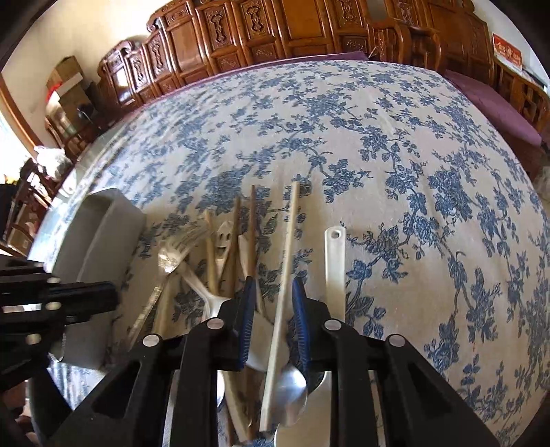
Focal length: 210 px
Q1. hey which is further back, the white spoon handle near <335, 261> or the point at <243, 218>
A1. the point at <243, 218>

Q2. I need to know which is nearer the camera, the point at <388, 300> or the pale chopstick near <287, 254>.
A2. the point at <388, 300>

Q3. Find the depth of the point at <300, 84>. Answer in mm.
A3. 323 mm

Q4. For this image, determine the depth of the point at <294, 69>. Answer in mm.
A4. 388 mm

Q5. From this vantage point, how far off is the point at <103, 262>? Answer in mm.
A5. 159 mm

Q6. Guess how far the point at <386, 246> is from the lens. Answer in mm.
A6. 140 mm

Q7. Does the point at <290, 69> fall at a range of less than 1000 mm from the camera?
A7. yep

